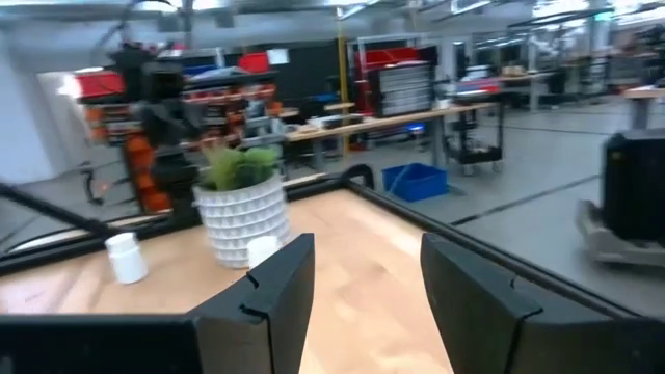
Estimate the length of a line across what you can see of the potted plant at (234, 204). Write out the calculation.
Real size: about 12.4 cm
Opposite edges: (200, 212), (284, 195)
Size in pixels = sqrt((284 - 200)^2 + (212 - 195)^2) = 86 px
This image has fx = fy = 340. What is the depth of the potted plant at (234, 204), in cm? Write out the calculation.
Depth = focal length * real size / size in pixels = 340 * 12.4 / 86 = 49.0 cm
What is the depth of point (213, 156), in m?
0.496
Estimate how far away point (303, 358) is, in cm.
32.1
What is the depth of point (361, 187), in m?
0.765
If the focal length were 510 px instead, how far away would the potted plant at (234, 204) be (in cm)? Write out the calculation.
Depth = focal length * real size / size in pixels = 510 * 12.4 / 86 = 73.5 cm
